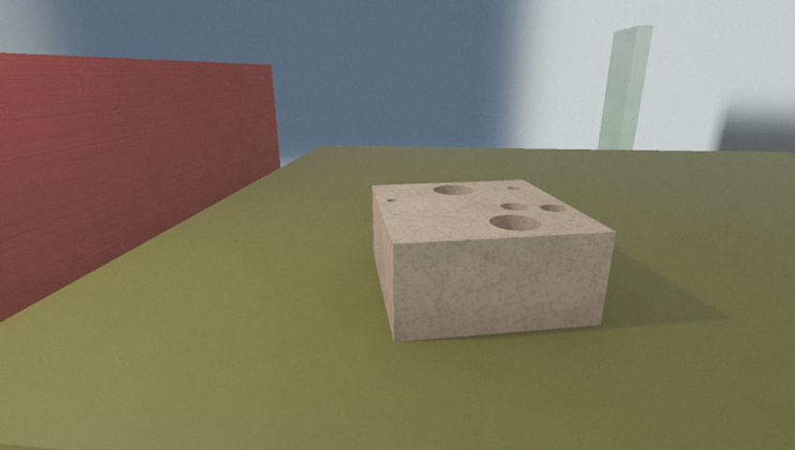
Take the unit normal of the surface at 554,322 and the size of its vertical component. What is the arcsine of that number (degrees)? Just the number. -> 0
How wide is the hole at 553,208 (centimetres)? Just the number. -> 2
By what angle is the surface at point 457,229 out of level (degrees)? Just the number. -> 0
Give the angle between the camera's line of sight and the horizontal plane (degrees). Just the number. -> 19
